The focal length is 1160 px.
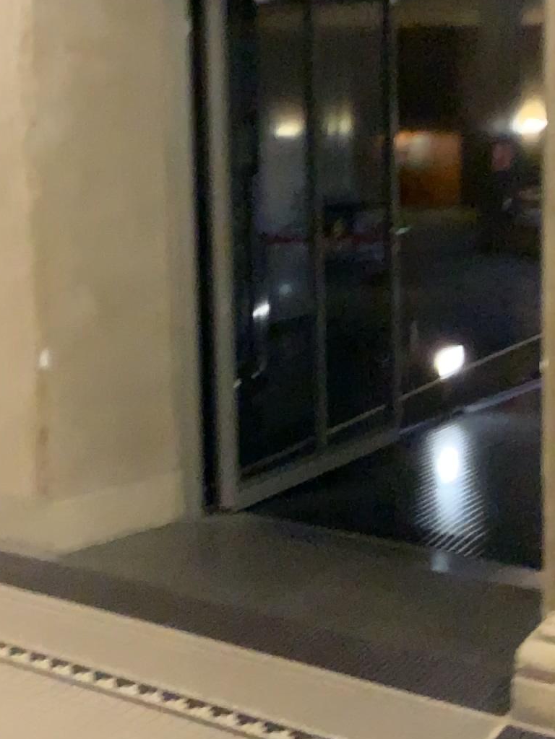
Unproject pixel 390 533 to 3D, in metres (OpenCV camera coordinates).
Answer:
(0.42, 0.61, 4.44)

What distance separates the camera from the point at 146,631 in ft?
11.5

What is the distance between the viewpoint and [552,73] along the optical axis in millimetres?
2787

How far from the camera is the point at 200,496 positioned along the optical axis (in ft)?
15.4

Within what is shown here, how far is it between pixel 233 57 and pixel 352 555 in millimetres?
1932

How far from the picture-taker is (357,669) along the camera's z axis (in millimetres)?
3271

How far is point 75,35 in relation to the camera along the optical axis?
398cm

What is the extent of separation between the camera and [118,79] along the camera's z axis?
4.15 m

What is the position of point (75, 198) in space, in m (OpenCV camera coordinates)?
(-0.72, -0.61, 4.09)

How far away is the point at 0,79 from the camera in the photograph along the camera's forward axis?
13.0ft

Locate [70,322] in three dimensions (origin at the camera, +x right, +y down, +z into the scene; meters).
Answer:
(-0.75, -0.17, 4.16)

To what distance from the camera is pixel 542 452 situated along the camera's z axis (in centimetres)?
299

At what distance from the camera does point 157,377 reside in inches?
177
